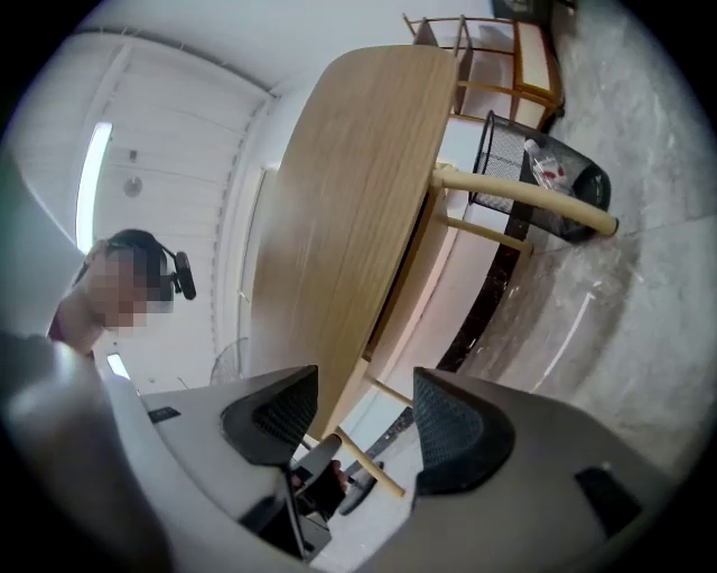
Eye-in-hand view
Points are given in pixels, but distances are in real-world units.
<question>Tell me how far it is between the spot at pixel 304,191 and the spot at pixel 318,204. No need to be exact.</question>
<answer>18 mm</answer>
<question>Camera distance of the spot at pixel 418,359?
A. 811 mm
B. 1234 mm
C. 350 mm
D. 533 mm</question>
<answer>A. 811 mm</answer>
<question>For the log: distance between the spot at pixel 216,304 and the spot at pixel 334,193?
A. 2872 mm
B. 5186 mm
C. 1591 mm</question>
<answer>A. 2872 mm</answer>
<question>For this image, determine the depth of the spot at pixel 216,304.
A. 3675 mm
B. 1134 mm
C. 630 mm
D. 2041 mm</question>
<answer>D. 2041 mm</answer>
<question>Estimate the camera's range to the spot at pixel 318,204.
A. 182 mm
B. 114 mm
C. 71 mm
D. 45 mm</question>
<answer>B. 114 mm</answer>
